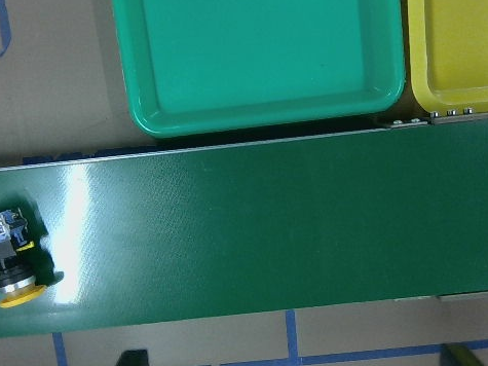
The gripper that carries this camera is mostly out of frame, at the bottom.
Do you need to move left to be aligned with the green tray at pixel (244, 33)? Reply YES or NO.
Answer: YES
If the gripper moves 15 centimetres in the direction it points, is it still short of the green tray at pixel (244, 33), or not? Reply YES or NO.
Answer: YES
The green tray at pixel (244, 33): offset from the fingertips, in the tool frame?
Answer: left by 2.4 centimetres, up by 16.7 centimetres, forward by 30.9 centimetres
